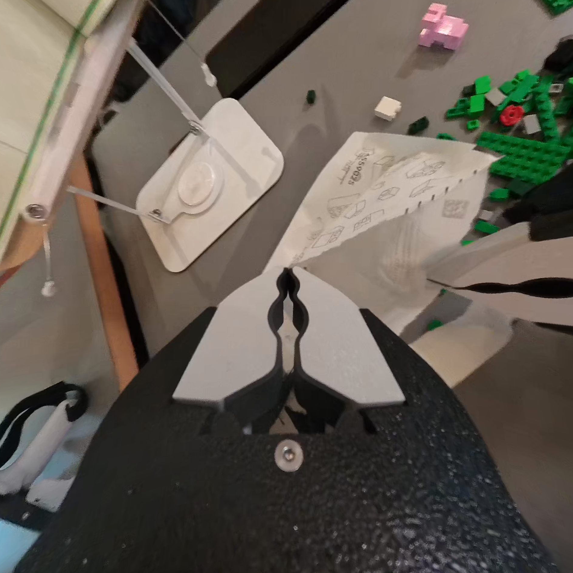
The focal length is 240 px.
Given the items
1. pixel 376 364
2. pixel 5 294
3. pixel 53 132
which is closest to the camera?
pixel 376 364

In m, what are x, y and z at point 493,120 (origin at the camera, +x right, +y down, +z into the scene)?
(0.188, -0.152, 0.222)

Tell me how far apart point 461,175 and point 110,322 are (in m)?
0.41

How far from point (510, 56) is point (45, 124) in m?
0.40

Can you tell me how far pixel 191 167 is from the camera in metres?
0.34

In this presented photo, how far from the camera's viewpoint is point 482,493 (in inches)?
1.89

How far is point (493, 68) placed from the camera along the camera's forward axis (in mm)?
228

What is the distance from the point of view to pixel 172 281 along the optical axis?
0.35 meters

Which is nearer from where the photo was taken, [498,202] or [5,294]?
[498,202]

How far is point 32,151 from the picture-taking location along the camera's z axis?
184mm

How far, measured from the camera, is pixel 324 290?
10.6 centimetres

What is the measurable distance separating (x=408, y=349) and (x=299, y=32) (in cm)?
42.2

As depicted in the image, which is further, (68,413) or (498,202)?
(68,413)

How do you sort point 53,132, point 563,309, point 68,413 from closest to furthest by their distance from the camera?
point 563,309 → point 53,132 → point 68,413

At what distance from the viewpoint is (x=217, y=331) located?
8.5cm

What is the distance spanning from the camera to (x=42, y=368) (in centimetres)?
37.5

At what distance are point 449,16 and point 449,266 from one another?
269 millimetres

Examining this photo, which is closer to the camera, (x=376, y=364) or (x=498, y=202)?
(x=376, y=364)

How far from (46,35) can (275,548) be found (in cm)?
30.0

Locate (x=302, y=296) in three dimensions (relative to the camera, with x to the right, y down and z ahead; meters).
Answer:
(0.007, 0.004, 0.103)

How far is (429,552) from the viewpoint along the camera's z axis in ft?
0.13

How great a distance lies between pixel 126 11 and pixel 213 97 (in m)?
0.20

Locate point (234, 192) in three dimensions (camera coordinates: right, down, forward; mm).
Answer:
(-69, -126, 324)
